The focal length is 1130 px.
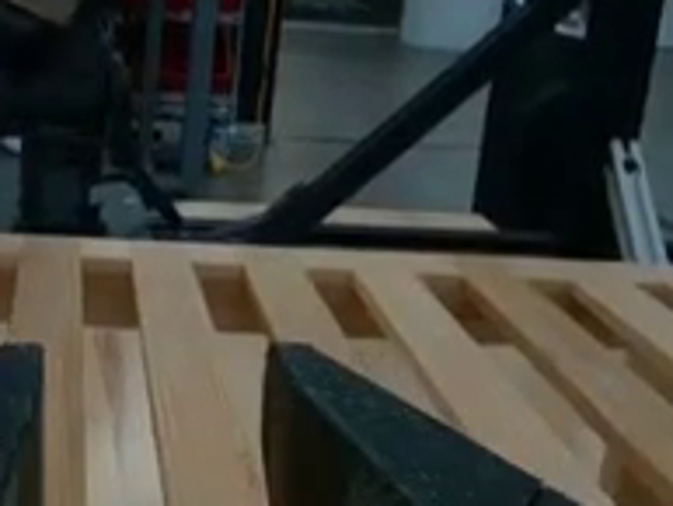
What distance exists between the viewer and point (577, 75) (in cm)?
83.0

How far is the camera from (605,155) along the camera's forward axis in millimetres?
841

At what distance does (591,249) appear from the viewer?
855mm

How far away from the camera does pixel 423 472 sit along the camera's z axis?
0.081 meters

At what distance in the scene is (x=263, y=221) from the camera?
82.1 centimetres

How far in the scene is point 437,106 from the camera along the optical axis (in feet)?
2.676

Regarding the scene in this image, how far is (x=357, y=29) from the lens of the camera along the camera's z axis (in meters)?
5.389

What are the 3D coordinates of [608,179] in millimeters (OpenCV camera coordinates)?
(179, -51, 834)

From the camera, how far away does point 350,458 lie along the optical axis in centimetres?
8.5

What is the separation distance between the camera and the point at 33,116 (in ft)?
2.337
